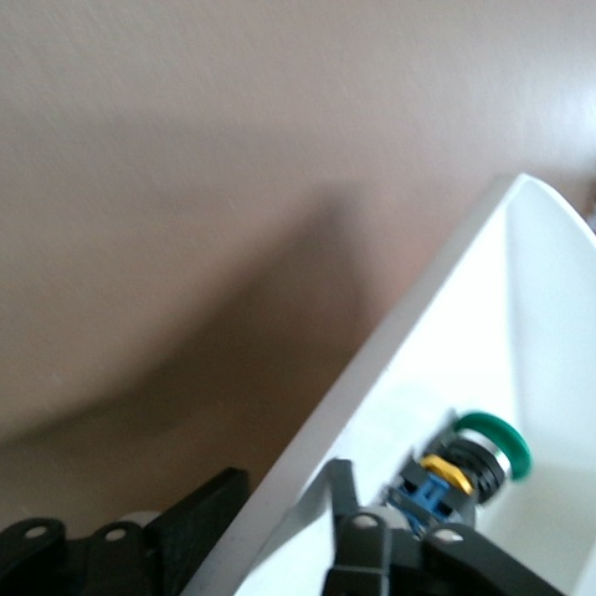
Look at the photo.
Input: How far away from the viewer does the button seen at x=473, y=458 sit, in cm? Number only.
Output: 21.6
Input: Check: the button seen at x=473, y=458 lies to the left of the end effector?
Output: no
